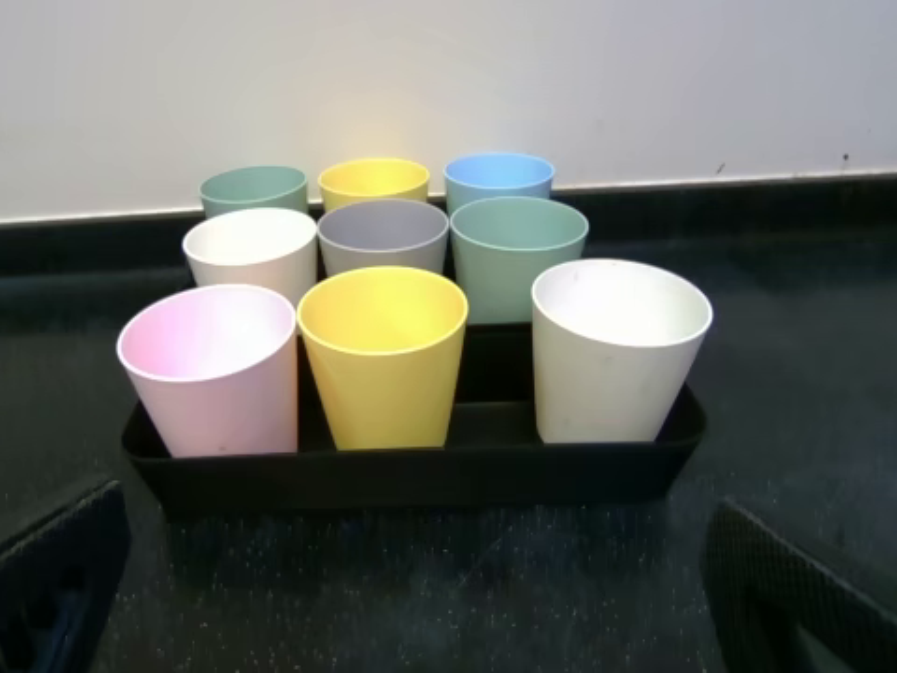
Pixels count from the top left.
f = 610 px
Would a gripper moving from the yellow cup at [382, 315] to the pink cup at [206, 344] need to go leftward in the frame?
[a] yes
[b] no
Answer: [a] yes
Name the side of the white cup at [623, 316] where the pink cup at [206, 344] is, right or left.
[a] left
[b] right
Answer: [a] left
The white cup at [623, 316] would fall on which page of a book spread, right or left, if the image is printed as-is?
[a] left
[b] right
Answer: [b] right
